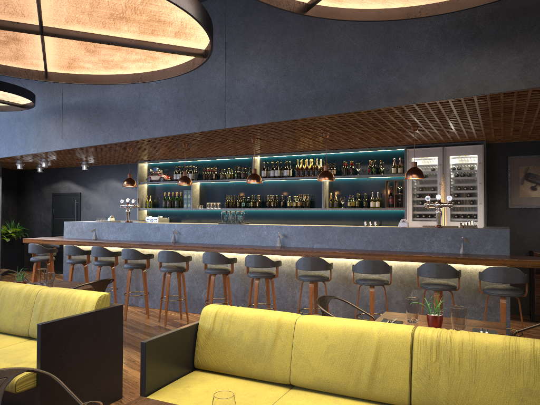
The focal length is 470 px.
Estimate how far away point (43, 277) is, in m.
5.247
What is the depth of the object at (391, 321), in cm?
351.9
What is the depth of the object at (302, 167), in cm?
870.2
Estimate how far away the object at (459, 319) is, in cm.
323.1
